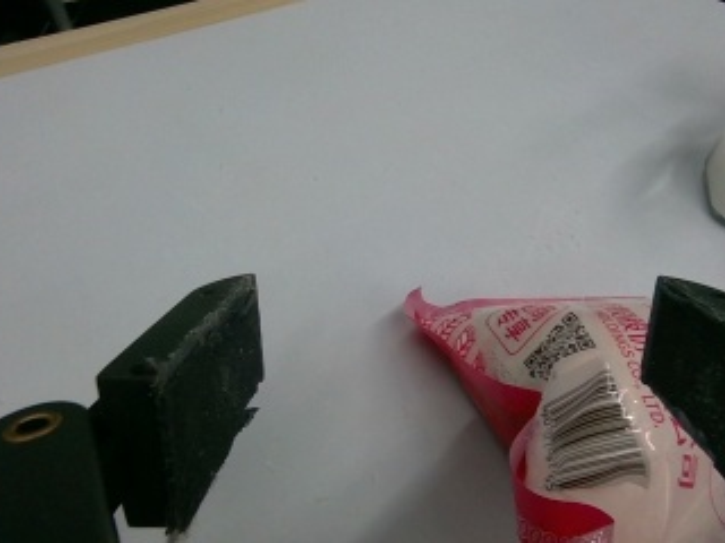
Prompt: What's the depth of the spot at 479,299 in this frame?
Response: about 7.9 inches

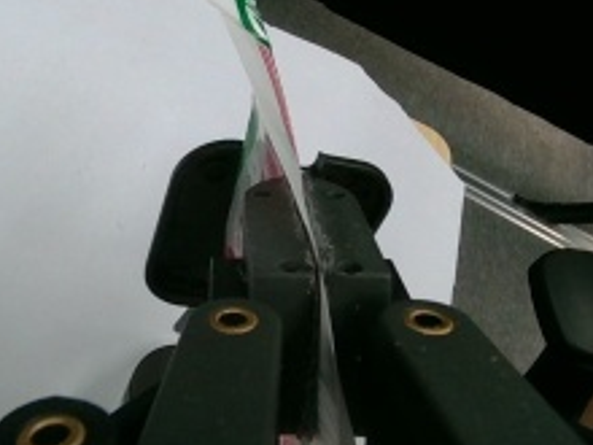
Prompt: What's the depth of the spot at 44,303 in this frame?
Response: about 11.1 inches

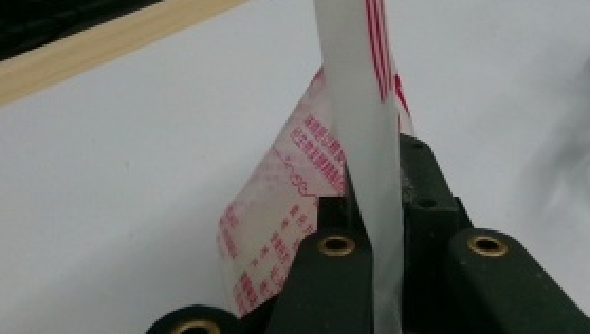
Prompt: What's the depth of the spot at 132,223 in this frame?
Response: about 10.4 inches

